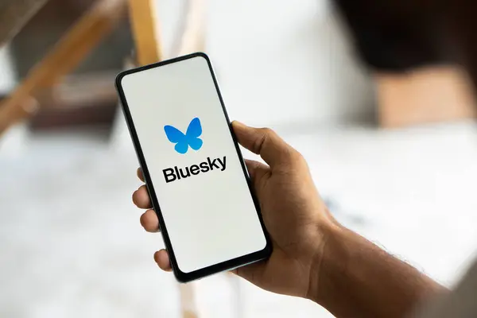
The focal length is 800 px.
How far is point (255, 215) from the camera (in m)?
0.59
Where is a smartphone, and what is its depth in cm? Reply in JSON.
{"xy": [192, 167], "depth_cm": 58.4}
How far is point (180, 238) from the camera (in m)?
0.57
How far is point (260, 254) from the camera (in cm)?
58.0
